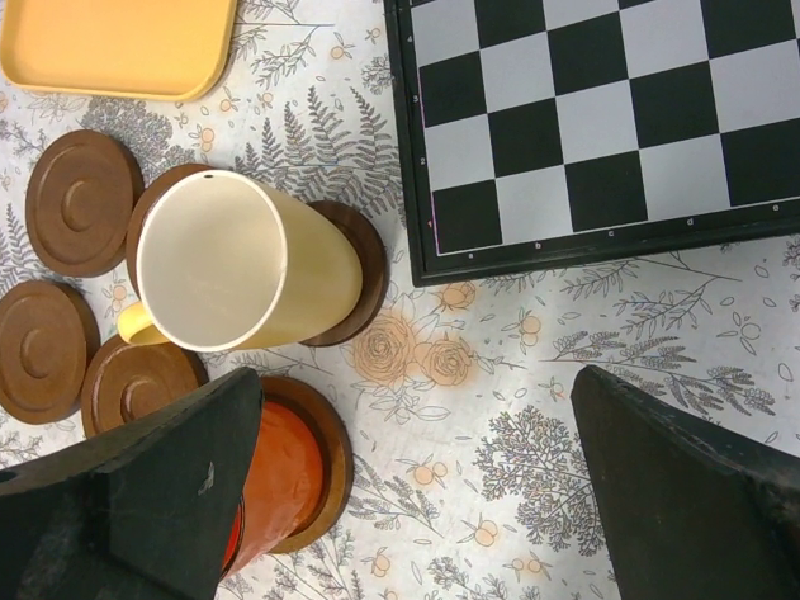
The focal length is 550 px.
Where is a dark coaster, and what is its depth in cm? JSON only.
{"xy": [84, 189], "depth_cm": 40.6}
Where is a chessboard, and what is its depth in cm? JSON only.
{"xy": [629, 127], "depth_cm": 26.6}
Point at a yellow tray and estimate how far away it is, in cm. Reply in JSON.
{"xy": [99, 47], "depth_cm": 41.0}
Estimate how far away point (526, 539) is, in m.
0.30
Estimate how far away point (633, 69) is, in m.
0.27
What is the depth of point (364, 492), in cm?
33.0
